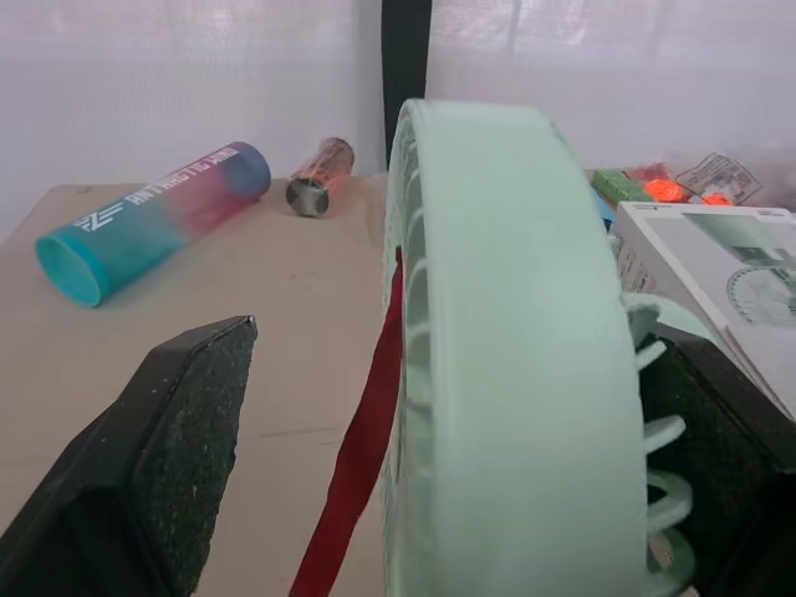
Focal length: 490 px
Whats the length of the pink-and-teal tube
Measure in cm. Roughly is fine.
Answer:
23cm
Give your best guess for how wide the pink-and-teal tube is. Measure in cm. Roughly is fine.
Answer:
6cm
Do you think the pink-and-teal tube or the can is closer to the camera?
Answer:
The pink-and-teal tube
